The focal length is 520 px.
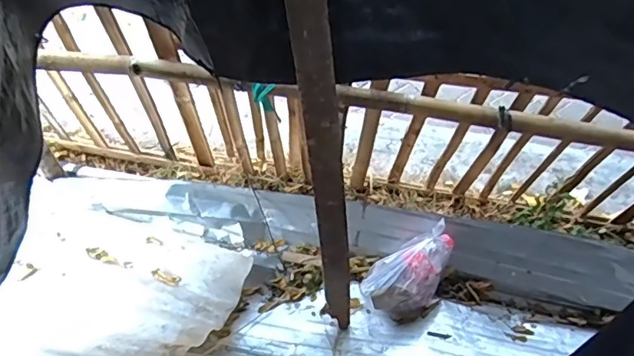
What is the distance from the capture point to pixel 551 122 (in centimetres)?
95.4

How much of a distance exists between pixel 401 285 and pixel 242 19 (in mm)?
655

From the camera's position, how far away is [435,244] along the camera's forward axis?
112.1cm

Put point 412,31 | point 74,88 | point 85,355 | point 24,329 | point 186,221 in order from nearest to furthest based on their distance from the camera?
point 412,31 < point 85,355 < point 24,329 < point 186,221 < point 74,88

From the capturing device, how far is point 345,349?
1.091 metres

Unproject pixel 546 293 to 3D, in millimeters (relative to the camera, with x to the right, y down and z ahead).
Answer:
(522, 263, 1184)

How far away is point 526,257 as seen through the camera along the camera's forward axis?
1.176 metres

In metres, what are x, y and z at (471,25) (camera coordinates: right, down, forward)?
(0.216, -0.213, 0.725)

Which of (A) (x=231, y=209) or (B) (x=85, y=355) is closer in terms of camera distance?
(B) (x=85, y=355)

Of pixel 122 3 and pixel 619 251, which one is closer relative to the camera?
pixel 122 3

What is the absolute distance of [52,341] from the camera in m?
1.050

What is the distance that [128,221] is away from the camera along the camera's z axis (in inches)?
50.03

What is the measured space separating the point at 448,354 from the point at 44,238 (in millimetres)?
987

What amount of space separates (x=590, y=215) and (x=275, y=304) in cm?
84.9

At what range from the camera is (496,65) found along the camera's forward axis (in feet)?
2.516

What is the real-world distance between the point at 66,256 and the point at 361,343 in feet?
2.373

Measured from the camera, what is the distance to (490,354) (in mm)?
1080

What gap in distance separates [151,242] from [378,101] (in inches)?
25.49

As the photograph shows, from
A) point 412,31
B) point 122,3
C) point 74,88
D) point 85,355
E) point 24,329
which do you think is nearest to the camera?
point 412,31

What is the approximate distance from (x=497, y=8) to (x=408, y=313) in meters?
0.700

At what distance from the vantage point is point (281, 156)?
1.298 metres

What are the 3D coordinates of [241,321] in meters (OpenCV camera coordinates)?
(-0.169, 0.323, 1.164)
